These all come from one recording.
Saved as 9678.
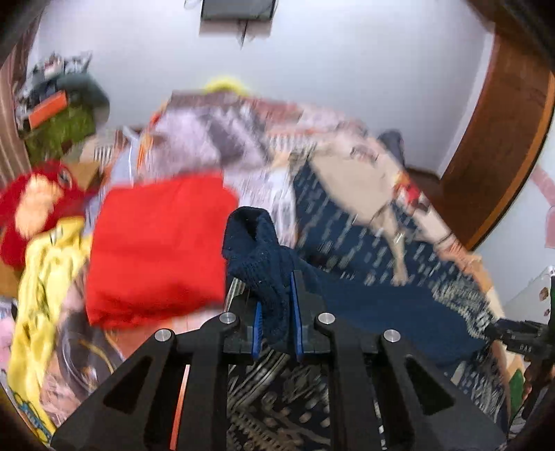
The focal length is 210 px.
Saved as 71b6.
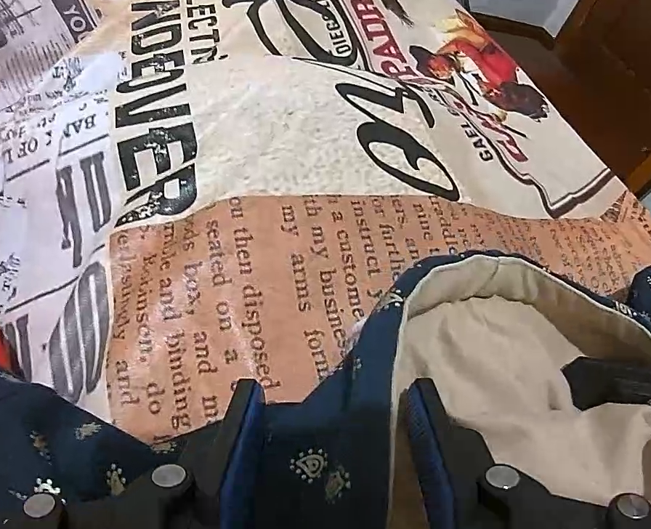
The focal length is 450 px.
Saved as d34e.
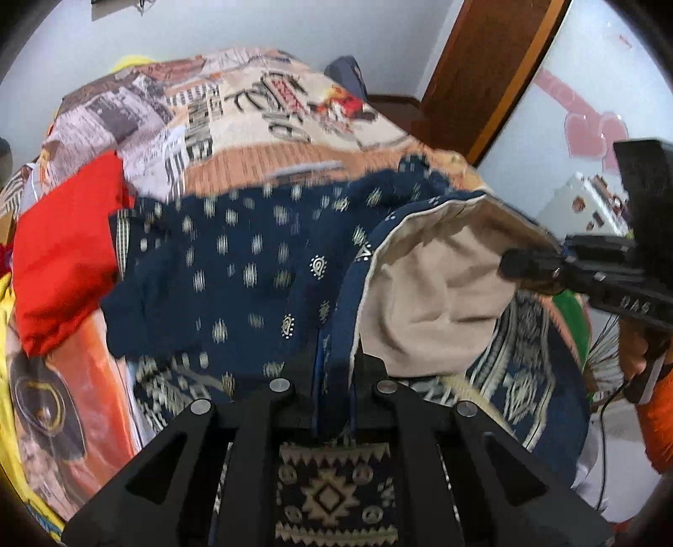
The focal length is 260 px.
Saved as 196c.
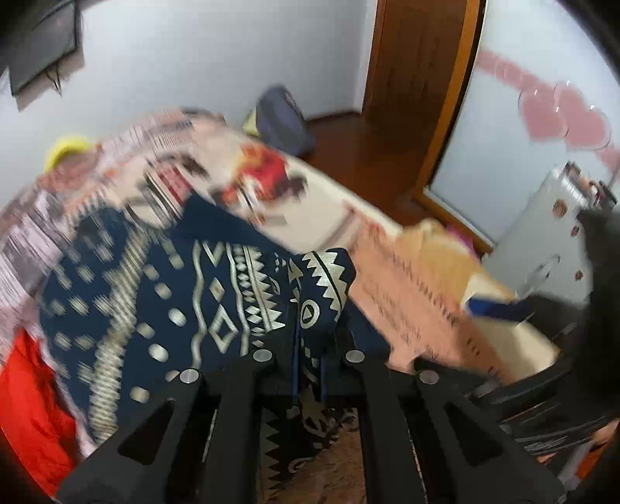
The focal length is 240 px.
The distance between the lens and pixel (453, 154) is thirty-four inches.
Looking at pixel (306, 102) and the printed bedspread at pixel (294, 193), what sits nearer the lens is the printed bedspread at pixel (294, 193).
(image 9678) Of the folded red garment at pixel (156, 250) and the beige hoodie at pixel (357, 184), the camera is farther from the beige hoodie.
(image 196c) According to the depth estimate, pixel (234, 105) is forty-six inches from the camera.
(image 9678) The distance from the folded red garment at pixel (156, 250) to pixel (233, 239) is seven inches.
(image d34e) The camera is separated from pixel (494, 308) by six inches.
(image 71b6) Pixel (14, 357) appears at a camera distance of seven inches.
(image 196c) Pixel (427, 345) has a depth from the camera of eight inches.
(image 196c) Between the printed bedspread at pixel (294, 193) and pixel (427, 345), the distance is eleven inches.
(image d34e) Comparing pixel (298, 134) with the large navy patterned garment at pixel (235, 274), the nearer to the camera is the large navy patterned garment at pixel (235, 274).
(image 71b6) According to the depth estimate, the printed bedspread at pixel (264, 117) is nine inches from the camera.
